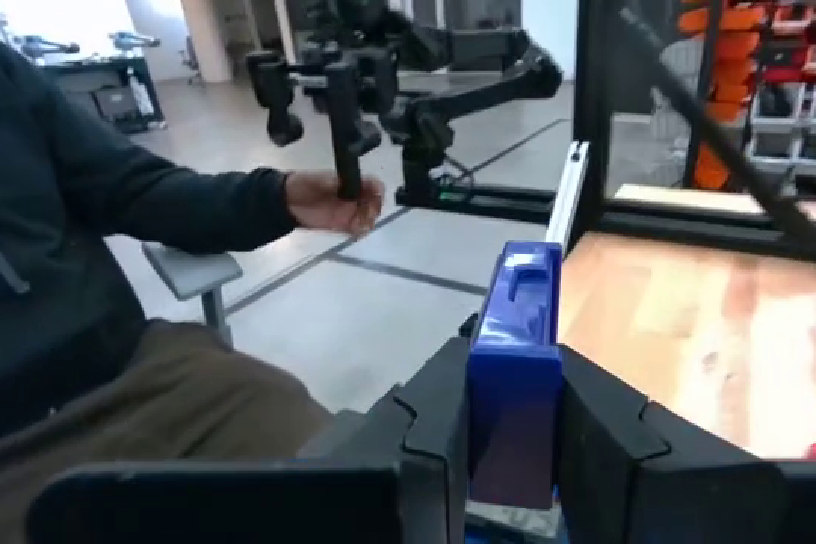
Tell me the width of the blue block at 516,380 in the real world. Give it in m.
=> 0.016
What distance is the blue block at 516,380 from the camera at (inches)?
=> 3.3
